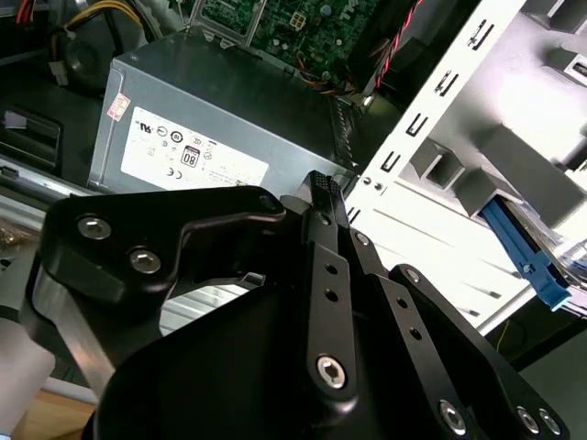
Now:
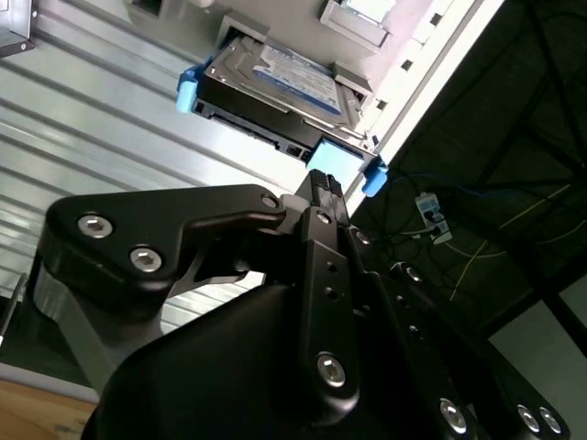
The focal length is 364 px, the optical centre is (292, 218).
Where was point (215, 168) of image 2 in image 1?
hidden
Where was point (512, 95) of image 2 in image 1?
hidden
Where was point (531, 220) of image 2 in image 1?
hidden
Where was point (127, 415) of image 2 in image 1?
on the gripper
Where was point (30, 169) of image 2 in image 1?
hidden
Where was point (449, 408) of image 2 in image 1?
on the gripper
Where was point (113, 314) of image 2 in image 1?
on the gripper
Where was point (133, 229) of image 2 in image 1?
on the gripper
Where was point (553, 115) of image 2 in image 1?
out of view
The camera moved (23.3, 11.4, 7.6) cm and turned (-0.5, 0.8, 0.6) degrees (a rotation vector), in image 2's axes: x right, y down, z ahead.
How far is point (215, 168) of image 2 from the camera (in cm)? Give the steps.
Same point in image 1: hidden, so can't triangulate
Estimated depth ≈ 38.1 cm
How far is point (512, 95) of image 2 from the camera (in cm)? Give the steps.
Same point in image 1: hidden, so can't triangulate
Estimated depth ≈ 113.1 cm
